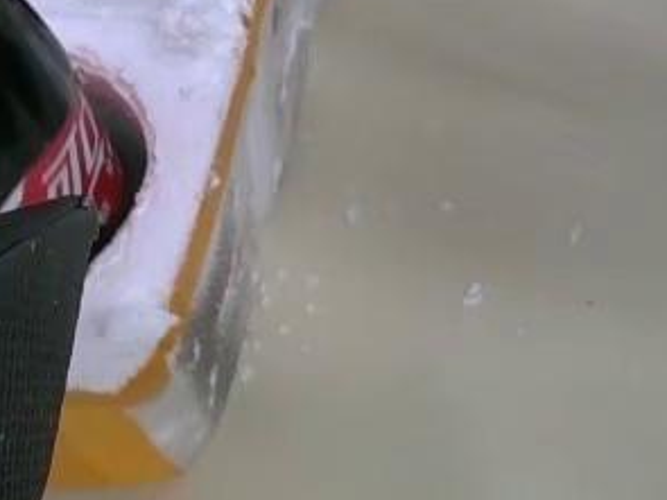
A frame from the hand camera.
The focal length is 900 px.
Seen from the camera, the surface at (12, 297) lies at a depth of 0.08m.
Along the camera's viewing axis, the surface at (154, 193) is 0.18m out.
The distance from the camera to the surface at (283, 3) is 0.24m.
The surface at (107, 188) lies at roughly 0.18m from the camera.
